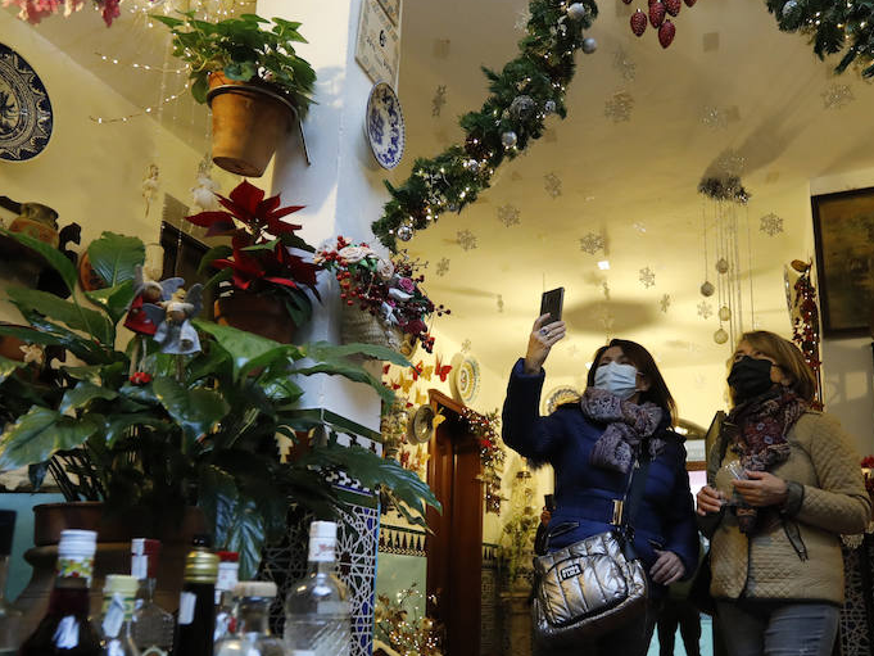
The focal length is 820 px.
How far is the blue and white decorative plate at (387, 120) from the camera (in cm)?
277.3
